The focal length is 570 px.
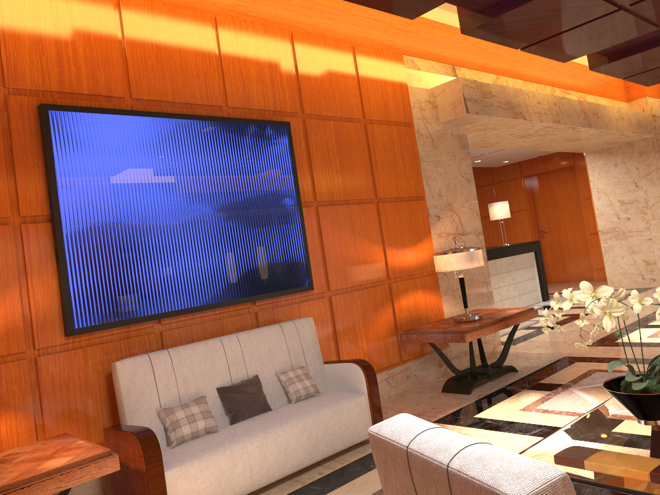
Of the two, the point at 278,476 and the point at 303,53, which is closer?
the point at 278,476

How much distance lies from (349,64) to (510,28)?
156 centimetres

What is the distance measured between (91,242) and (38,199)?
0.40 metres

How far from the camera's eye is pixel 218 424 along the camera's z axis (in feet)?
12.2

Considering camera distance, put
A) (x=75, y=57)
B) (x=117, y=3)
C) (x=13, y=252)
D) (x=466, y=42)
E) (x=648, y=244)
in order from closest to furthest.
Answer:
(x=13, y=252) → (x=75, y=57) → (x=117, y=3) → (x=466, y=42) → (x=648, y=244)

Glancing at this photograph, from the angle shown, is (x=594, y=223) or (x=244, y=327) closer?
(x=244, y=327)

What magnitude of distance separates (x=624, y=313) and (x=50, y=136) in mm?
3320

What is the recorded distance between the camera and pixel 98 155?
12.3ft

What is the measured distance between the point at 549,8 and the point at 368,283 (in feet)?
9.71

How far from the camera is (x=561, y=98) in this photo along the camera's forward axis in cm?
806

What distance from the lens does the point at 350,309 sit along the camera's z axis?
5.16m

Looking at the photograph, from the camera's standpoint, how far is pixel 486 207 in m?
14.7

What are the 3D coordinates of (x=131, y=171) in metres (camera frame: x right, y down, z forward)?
(-1.35, -0.36, 3.89)

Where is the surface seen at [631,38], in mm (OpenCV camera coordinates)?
(3499, -2151, 6618)

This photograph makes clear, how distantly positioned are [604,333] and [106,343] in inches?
227

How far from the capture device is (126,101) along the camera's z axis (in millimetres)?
4016

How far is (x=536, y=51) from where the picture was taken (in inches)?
246

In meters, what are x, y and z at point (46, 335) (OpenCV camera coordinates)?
(-1.71, 0.67, 3.43)

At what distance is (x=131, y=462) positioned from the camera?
3.10m

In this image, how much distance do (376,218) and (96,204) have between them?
2.70 m

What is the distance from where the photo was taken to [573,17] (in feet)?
17.6

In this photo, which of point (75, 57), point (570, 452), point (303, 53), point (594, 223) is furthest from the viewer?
point (594, 223)
